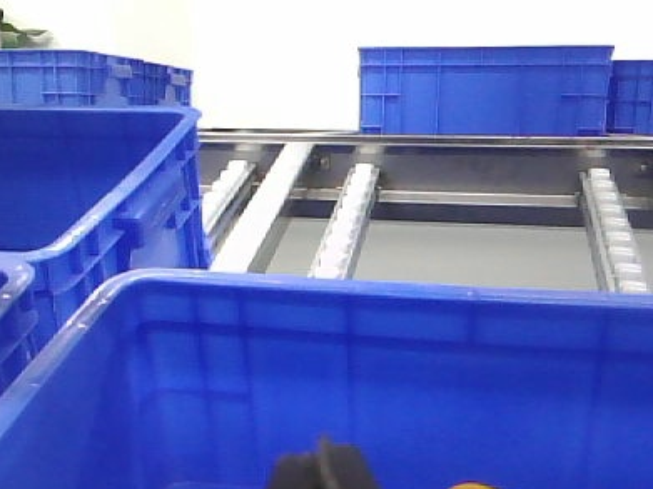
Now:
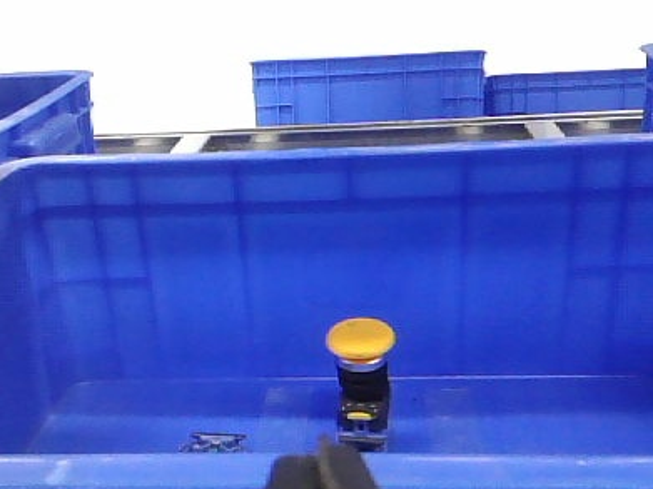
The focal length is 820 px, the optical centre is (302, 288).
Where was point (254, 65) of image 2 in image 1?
[362, 51]
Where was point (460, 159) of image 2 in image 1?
[599, 315]
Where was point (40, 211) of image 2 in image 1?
[145, 324]
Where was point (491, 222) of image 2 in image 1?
[628, 379]
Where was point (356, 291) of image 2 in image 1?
[469, 429]
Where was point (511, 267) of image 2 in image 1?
[646, 425]
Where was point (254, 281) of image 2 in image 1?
[361, 409]
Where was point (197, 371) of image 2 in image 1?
hidden
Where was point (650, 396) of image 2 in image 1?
out of view
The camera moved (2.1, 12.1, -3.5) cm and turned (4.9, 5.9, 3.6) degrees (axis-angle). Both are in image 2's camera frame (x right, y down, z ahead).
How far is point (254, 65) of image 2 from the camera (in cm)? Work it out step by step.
In image 1: (362, 51)
Lens distortion: small
Corrected for the turn = (362, 51) rotated by (-4.9, -5.9, -3.6) degrees = (265, 125)
Disparity in y = 125 - 65 = 60 px
Pixels from centre = 125 - 288 = -163 px
Depth = (focal length × move down - pixels from centre × move ahead) / disparity = (820 × 12.1 - (-163) × (-3.5)) / 60 = (9922 - 570.5) / 60 = 9351.5 / 60 = 155.9 cm
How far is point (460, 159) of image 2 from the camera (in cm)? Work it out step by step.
In image 1: (599, 315)
Lens distortion: small
Corrected for the turn = (599, 315) rotated by (-4.9, -5.9, -3.6) degrees = (511, 368)
Disparity in y = 368 - 159 = 209 px
Pixels from centre = 368 - 288 = 80 px
Depth = (focal length × move down - pixels from centre × move ahead) / disparity = (820 × 12.1 - 80 × (-3.5)) / 209 = (9922 - (-280)) / 209 = 10202 / 209 = 48.8 cm
